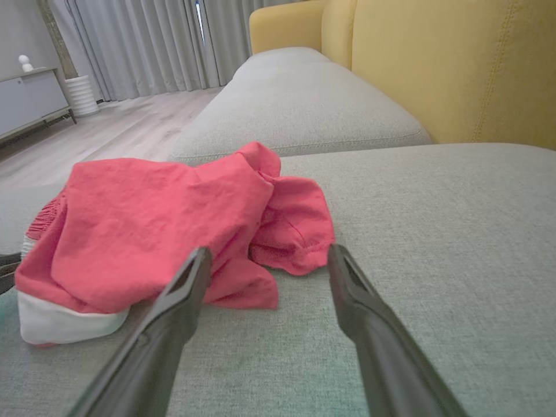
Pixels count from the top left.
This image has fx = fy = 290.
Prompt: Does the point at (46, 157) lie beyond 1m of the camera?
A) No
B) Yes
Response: B

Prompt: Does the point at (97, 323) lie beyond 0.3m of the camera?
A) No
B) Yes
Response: A

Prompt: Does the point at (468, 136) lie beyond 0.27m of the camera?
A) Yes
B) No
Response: A

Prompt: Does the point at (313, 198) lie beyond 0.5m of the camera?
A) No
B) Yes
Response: A

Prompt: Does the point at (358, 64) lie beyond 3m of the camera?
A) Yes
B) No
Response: B

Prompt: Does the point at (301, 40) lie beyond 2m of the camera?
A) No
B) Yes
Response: B

